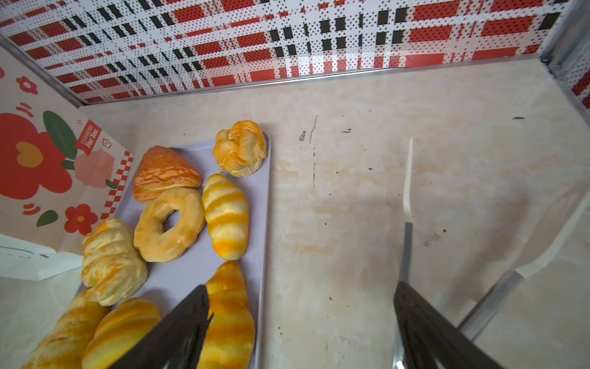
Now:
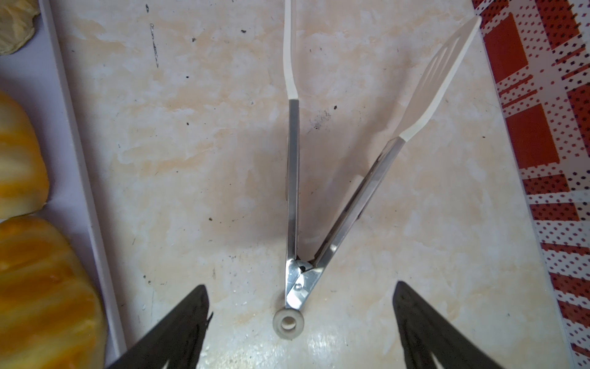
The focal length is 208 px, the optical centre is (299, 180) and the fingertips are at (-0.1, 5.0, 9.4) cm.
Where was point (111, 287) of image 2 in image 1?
[261, 325]
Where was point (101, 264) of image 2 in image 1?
[261, 306]
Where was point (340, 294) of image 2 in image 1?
out of view
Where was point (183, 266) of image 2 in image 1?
[305, 331]
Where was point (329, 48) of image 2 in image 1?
[439, 183]
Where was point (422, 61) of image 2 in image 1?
[543, 201]
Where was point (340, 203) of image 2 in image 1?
[453, 322]
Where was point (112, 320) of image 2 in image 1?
[257, 351]
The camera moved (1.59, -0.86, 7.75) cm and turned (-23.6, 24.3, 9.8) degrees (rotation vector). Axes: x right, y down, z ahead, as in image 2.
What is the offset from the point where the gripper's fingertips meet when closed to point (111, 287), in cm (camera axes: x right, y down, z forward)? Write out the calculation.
In image 1: (261, 325)
Lens distortion: small
With the camera's turn undone = (261, 325) rotated by (23.6, -24.3, -9.8) degrees = (192, 244)
Shift in x = 192 - 111 = 81 px
Pixels from centre = 192 - 299 = -107 px
Depth = (focal length × move right - pixels from centre × move ahead) / shift = (208 × 1.59 - (-107) × 7.75) / 81 = (330.72 - (-829.25)) / 81 = 1159.97 / 81 = 14.3 cm
Right of the camera ≈ -13.0 cm
Down from the camera ≈ 7.0 cm
From the fingertips = (right, down, depth) - fingertips = (-13.0, 7.0, 14.3) - (-0.1, 5.0, 9.4) = (-12.9, 2.0, 4.9) cm
Between the fingers? no
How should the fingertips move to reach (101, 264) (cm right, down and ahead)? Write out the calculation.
In image 1: (261, 306)
Lens distortion: small
With the camera's turn undone = (261, 306) rotated by (23.6, -24.3, -9.8) degrees = (187, 229)
Shift in x = 187 - 101 = 86 px
Pixels from centre = 187 - 299 = -112 px
Depth = (focal length × move right - pixels from centre × move ahead) / shift = (208 × 1.59 - (-112) × 7.75) / 86 = (330.72 - (-868)) / 86 = 1198.72 / 86 = 13.9 cm
Right of the camera ≈ -13.3 cm
Down from the camera ≈ 5.3 cm
From the fingertips = (right, down, depth) - fingertips = (-13.3, 5.3, 13.9) - (-0.1, 5.0, 9.4) = (-13.2, 0.3, 4.5) cm
Between the fingers? no
